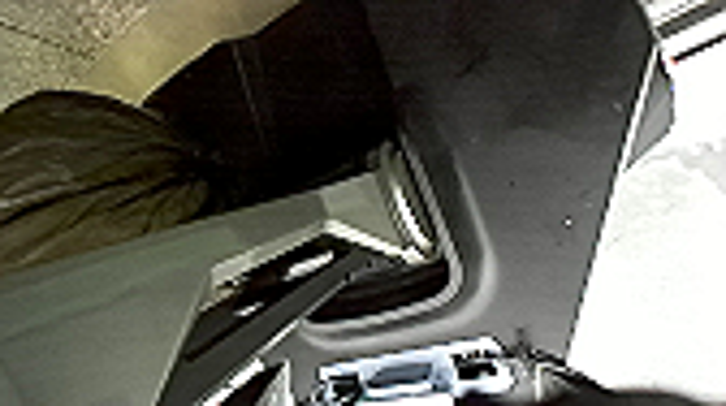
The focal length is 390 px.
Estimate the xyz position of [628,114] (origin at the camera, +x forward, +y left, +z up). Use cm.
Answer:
(33.7, -23.0, 7.7)

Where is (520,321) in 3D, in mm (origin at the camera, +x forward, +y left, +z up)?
(380, -154, -116)

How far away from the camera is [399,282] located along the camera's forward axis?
16.88 inches

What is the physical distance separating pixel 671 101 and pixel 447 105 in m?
0.203

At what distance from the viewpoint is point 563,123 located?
35.8 centimetres

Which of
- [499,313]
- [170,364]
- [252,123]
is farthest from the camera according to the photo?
[252,123]

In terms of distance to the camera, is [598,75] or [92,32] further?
[92,32]

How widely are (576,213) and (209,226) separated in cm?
31.9

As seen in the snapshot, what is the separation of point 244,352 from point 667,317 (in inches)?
27.05

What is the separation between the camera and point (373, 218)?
315 mm

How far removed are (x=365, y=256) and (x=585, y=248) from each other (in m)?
0.206

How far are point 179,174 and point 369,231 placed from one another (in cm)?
20.4

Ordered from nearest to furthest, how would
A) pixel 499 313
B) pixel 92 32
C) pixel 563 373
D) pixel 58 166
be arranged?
pixel 563 373, pixel 58 166, pixel 499 313, pixel 92 32

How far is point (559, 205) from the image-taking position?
36.1cm

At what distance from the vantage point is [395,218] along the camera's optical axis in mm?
337

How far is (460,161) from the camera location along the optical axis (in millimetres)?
393

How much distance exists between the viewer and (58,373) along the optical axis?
0.118 metres

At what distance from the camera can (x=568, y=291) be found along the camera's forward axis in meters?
0.363

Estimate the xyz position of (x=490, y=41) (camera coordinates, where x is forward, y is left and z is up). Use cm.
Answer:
(38.1, -12.5, 15.8)

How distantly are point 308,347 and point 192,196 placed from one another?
0.786 feet

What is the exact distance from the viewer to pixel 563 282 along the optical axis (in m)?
0.364

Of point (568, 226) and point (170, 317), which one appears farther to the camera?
point (568, 226)
